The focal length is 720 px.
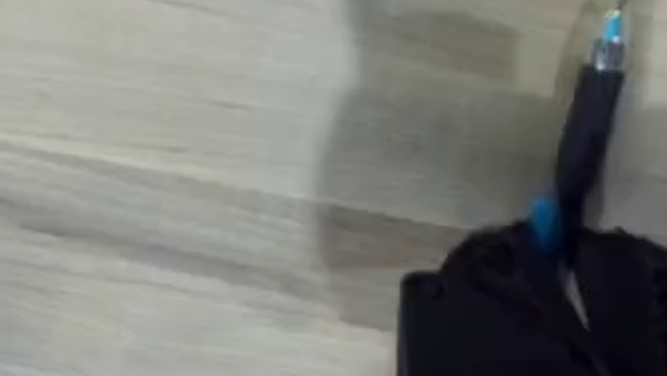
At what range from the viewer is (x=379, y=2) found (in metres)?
0.174

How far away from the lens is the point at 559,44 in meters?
0.177

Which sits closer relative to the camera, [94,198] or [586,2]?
[586,2]

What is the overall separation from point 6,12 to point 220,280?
8.9 cm

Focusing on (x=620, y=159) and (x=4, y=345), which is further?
(x=4, y=345)

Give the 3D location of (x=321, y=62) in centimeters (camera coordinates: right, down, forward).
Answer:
(-0.3, -3.1, 18.1)

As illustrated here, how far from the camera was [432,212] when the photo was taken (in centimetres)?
20.1

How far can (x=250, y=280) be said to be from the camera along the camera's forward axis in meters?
0.213

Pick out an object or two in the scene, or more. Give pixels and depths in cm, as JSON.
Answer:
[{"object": "pen", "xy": [586, 127], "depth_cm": 17.6}]

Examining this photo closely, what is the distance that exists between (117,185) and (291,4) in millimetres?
69

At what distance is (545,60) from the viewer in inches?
7.07

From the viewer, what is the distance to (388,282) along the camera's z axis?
0.213 m

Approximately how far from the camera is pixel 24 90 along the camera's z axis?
0.612 feet

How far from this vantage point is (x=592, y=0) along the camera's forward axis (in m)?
0.172

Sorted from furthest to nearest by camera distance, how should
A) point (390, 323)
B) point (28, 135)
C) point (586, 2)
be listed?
point (390, 323)
point (28, 135)
point (586, 2)

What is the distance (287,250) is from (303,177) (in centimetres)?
2.4

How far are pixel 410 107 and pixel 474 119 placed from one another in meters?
0.017

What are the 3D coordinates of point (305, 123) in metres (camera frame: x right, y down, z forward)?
(-0.007, -0.017, 0.189)
